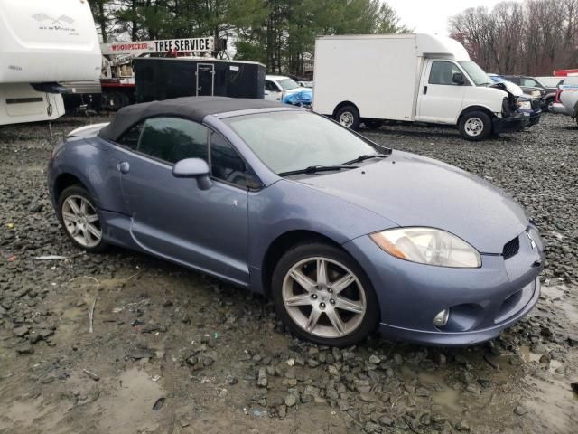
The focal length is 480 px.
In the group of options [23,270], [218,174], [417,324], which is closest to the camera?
[417,324]

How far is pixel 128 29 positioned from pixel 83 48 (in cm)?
1515

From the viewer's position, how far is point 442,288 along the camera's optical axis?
2508 mm

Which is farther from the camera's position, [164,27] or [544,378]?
[164,27]

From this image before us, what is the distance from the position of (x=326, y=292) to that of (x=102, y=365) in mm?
1361

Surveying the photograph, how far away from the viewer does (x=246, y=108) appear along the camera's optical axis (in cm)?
369

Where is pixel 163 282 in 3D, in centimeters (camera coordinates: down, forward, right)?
(52, 385, -99)

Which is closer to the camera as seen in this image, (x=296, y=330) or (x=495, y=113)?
(x=296, y=330)

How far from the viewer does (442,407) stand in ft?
8.16

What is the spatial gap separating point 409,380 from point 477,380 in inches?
14.8

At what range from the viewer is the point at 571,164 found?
30.3 feet

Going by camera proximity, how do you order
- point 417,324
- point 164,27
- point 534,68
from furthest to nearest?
point 534,68 → point 164,27 → point 417,324

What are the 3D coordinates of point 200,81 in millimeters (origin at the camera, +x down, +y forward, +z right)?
(-3912, 14047, -2551)

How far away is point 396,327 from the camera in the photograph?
8.65ft

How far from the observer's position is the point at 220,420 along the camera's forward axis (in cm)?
236

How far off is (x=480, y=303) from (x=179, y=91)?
520 inches

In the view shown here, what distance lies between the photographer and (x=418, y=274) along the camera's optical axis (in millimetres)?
2527

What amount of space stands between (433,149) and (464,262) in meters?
8.80

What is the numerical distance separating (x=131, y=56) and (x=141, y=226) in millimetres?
15765

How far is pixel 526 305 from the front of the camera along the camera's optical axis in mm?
2844

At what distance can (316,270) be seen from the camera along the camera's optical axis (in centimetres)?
287

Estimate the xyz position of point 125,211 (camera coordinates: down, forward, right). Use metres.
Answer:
(-0.05, 3.84, -1.29)

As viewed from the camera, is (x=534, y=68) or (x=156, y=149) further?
(x=534, y=68)
